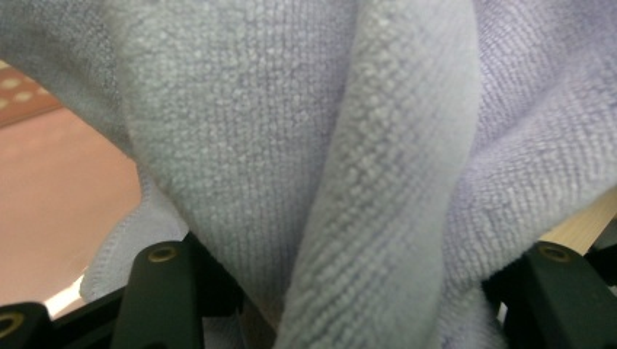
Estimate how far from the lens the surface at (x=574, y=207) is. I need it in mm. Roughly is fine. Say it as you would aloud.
sixty-one millimetres

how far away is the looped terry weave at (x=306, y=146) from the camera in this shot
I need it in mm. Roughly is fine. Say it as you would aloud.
sixty-six millimetres

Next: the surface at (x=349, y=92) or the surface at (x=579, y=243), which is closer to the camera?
the surface at (x=349, y=92)

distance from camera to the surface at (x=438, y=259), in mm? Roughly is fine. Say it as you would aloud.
sixty-two millimetres

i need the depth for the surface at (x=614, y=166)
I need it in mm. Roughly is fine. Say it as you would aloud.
fifty-seven millimetres

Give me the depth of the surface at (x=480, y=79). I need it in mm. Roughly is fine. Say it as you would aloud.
sixty-five millimetres

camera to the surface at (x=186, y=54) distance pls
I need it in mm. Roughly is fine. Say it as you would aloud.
sixty-two millimetres

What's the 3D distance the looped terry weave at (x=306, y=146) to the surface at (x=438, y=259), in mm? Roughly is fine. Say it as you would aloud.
thirty-five millimetres

